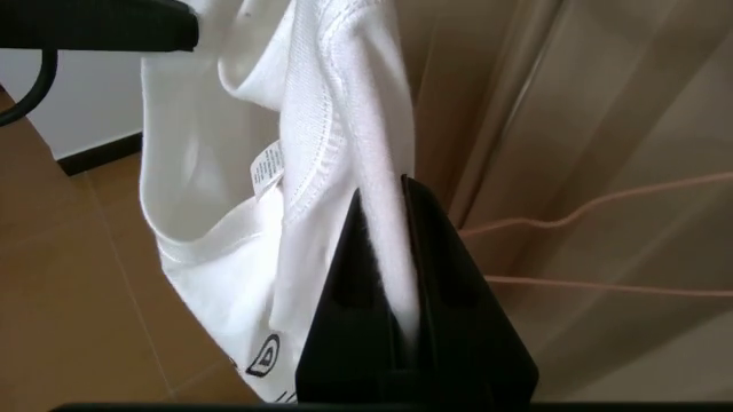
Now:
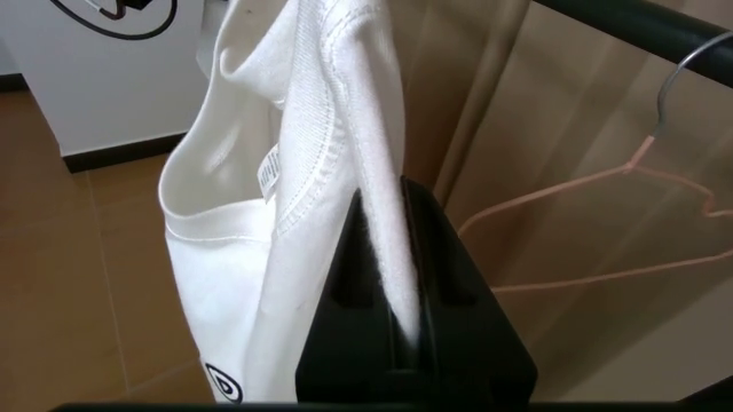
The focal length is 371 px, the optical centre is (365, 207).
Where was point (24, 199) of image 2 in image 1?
[26, 209]
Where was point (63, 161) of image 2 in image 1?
[58, 165]
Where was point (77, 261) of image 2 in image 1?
[93, 268]
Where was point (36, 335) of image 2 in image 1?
[68, 348]
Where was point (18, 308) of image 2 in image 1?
[45, 322]
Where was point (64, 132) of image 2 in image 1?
[54, 135]
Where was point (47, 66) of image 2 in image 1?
[20, 65]
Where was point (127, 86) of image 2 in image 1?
[111, 76]
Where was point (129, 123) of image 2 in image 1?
[120, 115]
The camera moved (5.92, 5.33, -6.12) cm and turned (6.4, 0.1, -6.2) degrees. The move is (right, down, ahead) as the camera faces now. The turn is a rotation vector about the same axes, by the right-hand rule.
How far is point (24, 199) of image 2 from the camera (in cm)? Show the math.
Match in image 1: (26, 209)
Lens distortion: too large to triangulate
Depth ≈ 144.2 cm
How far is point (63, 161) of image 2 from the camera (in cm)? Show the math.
Match in image 1: (58, 165)
Lens distortion: too large to triangulate
Depth ≈ 158.0 cm
